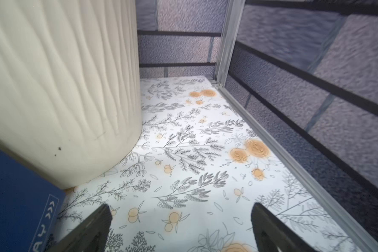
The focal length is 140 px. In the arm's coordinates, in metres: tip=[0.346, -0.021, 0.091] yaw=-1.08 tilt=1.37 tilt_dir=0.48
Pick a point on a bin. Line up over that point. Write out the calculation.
Bin: at (50, 78)
Going straight down, the gripper lands at: (176, 250)
Offset right in the image: about -0.101 m
Offset up in the image: about 0.063 m
Image right, in the arm's axes = (cos(yaw), sin(yaw)) = (cos(-1.08), sin(-1.08)) = (0.471, -0.882)
Image up, in the arm's axes = (-sin(yaw), cos(yaw)) = (0.882, 0.471)
Move = offset right * image right + offset up * image up = -0.101 * (0.471, -0.882) + 0.063 * (0.882, 0.471) = (0.008, 0.119) m
Target = tip + move = (0.346, -0.021) + (0.008, 0.119) = (0.354, 0.098) m
Distance to move = sqrt(0.008^2 + 0.119^2) = 0.119 m
Lined up to begin with (within 0.02 m)? 0.119 >= 0.02, so no
